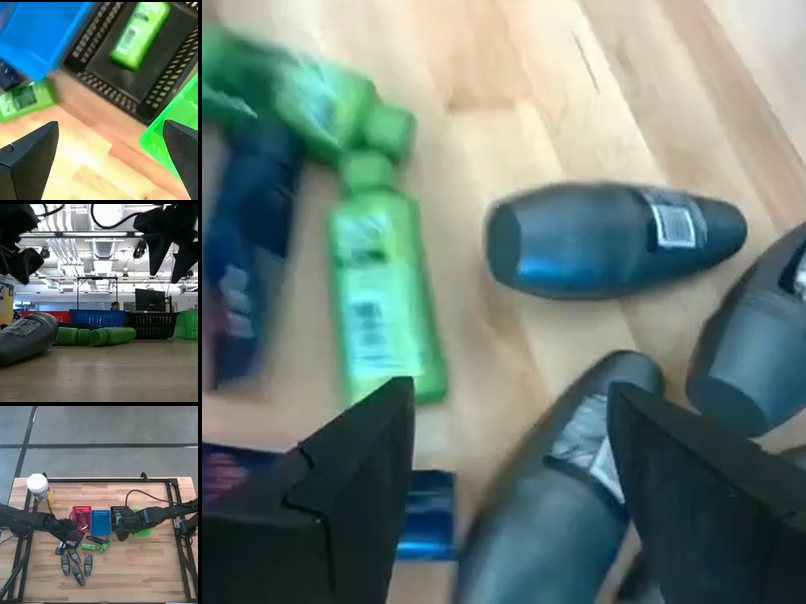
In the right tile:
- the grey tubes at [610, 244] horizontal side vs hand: Right
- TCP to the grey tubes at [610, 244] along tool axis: 9.5 cm
